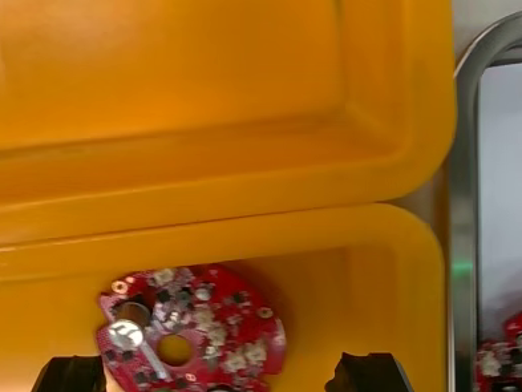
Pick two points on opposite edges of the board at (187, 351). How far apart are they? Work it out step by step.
Real size: about 9.0 cm
Endpoints: (100, 351), (283, 351)
Size in the image = 283 - 100 = 183 px
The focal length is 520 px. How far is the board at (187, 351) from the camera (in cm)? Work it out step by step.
Distance from the camera = focal length * real size / size in the image = 520 * 9.0 / 183 = 25.6 cm
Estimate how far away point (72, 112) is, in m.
0.236
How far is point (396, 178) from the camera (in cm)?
17.9
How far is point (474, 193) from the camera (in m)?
0.238
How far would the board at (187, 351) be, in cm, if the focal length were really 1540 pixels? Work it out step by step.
Distance from the camera = focal length * real size / size in the image = 1540 * 9.0 / 183 = 75.7 cm
